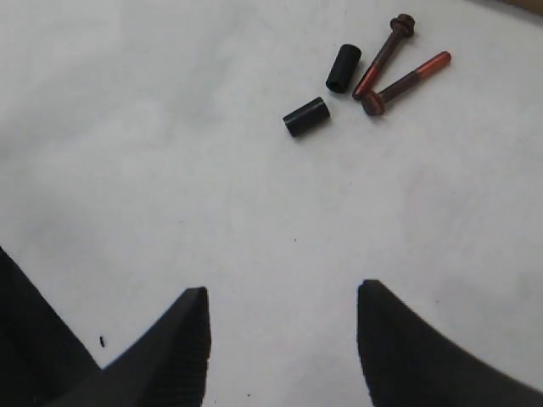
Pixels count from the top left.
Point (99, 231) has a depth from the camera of 34.9 centimeters.
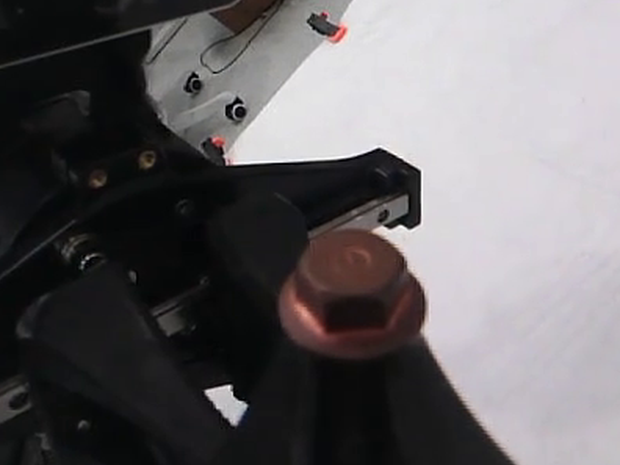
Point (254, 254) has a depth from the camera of 15.4 centimeters.
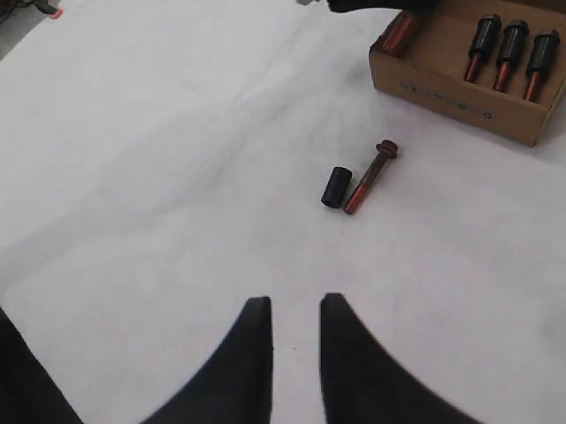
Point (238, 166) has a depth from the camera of 43.2 centimeters.
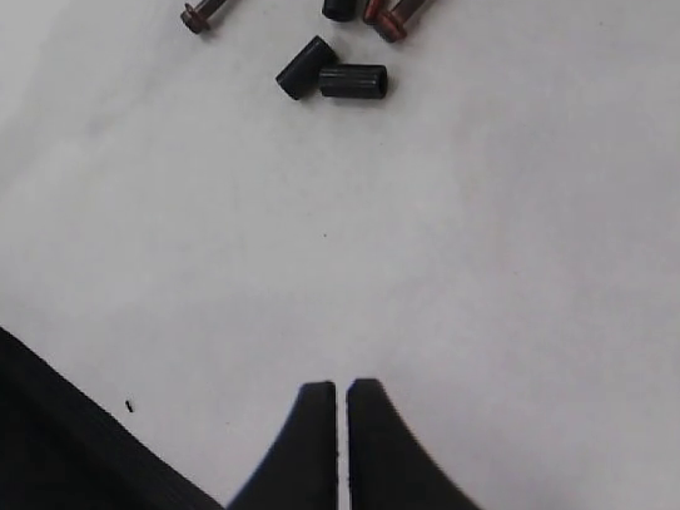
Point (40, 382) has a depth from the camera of 41.5 centimeters.
